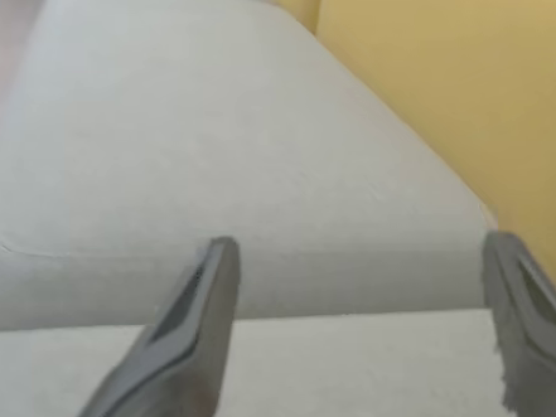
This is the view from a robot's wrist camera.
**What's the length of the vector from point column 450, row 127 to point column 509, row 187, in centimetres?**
18.0 centimeters.

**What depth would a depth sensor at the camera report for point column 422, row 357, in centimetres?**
41.3 centimeters.

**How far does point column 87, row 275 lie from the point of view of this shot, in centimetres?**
53.6 centimeters.

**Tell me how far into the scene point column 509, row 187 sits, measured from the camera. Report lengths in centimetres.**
74.9 centimeters.

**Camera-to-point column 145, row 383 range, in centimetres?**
7.9 centimeters.

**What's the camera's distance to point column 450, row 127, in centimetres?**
89.8 centimeters.

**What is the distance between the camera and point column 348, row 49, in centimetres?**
133.3 centimeters.

